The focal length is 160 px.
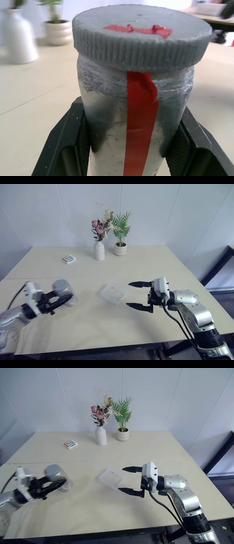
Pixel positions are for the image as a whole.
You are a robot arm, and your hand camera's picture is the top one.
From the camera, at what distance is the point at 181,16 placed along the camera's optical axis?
0.229ft

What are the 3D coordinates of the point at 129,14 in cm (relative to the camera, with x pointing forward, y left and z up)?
(6.7, -0.5, 3.2)

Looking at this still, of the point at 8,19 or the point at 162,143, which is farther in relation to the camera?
the point at 8,19

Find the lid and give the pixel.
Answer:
(142,29)

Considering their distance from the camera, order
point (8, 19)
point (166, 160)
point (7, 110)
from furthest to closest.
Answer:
point (8, 19), point (7, 110), point (166, 160)

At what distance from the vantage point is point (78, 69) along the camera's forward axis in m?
0.061

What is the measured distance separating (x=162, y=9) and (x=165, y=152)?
69 mm

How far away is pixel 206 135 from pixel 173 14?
54 millimetres

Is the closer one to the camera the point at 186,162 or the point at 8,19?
the point at 186,162

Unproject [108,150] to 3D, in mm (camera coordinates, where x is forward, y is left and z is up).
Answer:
(68, 4, -27)

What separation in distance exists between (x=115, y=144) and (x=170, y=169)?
0.031 meters

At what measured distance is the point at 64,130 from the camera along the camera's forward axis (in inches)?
2.44

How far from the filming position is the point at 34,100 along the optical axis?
0.904 feet

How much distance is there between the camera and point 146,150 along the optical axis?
0.065 meters

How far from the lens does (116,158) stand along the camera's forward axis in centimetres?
6.9

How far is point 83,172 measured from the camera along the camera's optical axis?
0.067 m

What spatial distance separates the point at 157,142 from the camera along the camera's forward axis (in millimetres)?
64

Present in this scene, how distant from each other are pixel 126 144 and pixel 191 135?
2.5 cm
